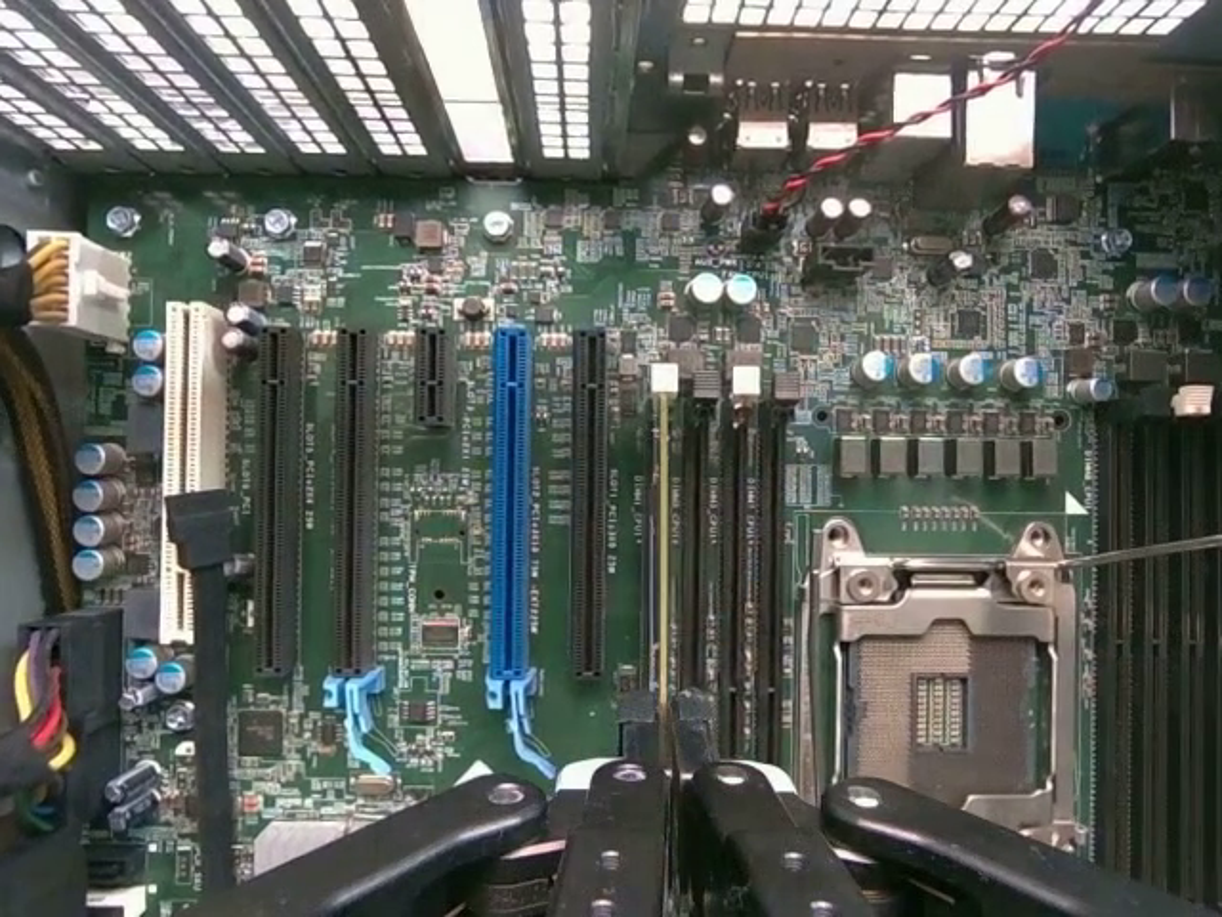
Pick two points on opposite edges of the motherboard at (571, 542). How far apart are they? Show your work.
Actual size ≈ 26.8 cm
Opposite edges: (92, 547), (1094, 537)
Size in the image = √((1094 - 92)² + (547 - 537)²) = 1002 px
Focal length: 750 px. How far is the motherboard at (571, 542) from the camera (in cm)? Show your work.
Distance from the camera = focal length · actual size / size in the image = 750 · 26.8 / 1002 = 20.1 cm
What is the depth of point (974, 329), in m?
0.204
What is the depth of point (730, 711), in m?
0.198
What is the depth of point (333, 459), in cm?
19.7
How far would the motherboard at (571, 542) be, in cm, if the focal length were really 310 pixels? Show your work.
Distance from the camera = focal length · actual size / size in the image = 310 · 26.8 / 1002 = 8.3 cm
